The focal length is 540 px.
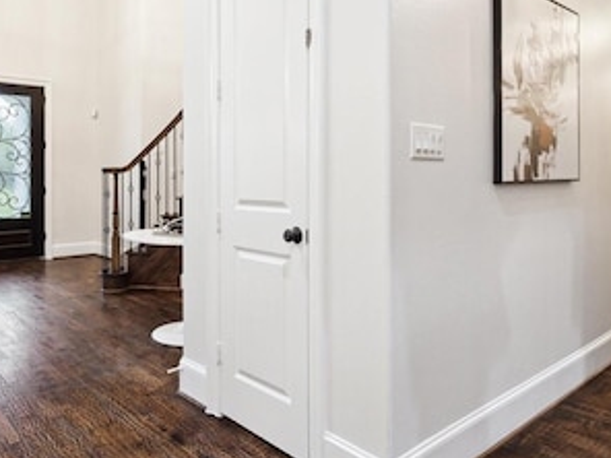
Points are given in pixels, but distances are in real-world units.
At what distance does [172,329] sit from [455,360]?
240 cm

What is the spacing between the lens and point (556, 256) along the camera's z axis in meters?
3.05

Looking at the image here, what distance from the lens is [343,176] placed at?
2.04 meters

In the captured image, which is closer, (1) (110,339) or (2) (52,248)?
(1) (110,339)

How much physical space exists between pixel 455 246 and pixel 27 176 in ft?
21.9

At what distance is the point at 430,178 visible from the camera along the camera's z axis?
2.10 m

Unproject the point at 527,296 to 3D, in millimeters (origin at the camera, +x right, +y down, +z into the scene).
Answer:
(1073, 311, 2793)

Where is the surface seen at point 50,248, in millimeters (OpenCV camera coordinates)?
(-3594, 251, 7367)

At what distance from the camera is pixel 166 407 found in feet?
9.28

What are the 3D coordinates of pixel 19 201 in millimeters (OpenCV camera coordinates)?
(-3942, -400, 7120)

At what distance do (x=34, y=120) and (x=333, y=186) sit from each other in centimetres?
651

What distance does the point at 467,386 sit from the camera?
240cm

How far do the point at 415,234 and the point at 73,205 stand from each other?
6.72m

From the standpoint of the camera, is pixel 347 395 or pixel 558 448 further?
pixel 558 448

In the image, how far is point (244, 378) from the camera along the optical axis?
2579 millimetres

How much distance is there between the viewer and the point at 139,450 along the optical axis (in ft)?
7.86

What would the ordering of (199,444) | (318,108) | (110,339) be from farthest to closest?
1. (110,339)
2. (199,444)
3. (318,108)

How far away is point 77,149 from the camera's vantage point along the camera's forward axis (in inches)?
298

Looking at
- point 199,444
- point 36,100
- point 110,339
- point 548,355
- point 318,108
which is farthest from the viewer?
point 36,100

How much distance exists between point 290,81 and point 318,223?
620 millimetres

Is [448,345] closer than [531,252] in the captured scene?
Yes

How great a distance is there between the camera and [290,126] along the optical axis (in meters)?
2.24

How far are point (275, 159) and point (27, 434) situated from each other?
1.70 meters
